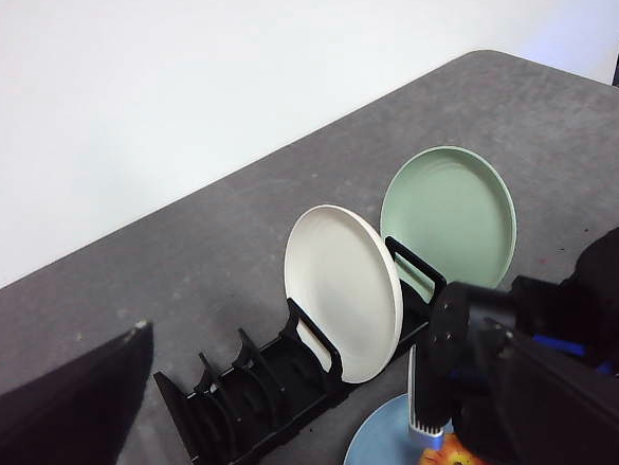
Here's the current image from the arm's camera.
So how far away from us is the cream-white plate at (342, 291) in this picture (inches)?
Its depth is about 22.1 inches.
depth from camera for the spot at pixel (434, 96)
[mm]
I'd say 1029 millimeters.
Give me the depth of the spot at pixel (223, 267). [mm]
753 millimeters or so.
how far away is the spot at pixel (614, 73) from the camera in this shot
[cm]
Roughly 157.2 centimeters from the viewpoint.
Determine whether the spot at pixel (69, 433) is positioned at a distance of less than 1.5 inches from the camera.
no
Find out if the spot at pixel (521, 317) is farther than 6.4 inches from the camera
yes
